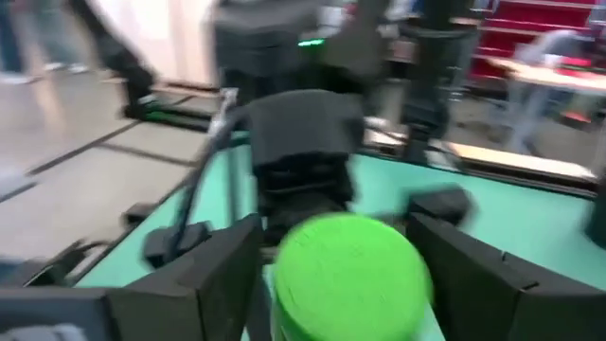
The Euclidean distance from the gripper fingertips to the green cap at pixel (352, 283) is 0.03 m.
